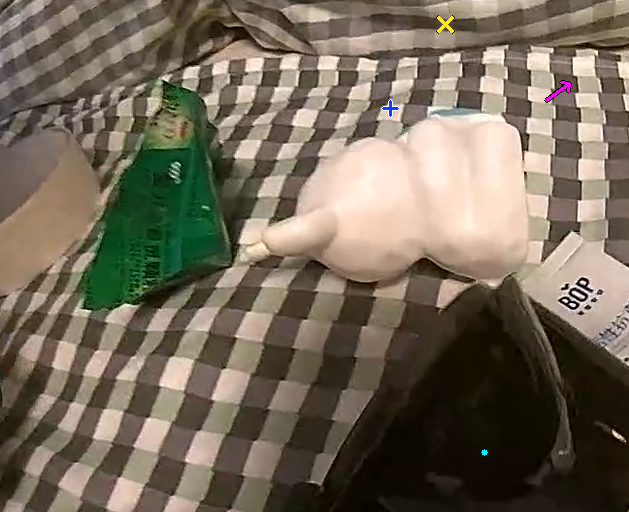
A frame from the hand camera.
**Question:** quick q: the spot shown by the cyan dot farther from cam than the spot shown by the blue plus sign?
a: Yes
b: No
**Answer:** b

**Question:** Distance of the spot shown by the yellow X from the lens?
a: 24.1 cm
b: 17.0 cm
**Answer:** a

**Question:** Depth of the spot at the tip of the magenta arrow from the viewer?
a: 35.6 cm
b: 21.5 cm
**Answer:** b

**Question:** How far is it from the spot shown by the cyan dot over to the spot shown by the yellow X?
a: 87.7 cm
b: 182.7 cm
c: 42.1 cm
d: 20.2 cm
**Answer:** d

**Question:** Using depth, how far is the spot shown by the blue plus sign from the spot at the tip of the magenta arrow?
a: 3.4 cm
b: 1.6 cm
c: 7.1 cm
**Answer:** c

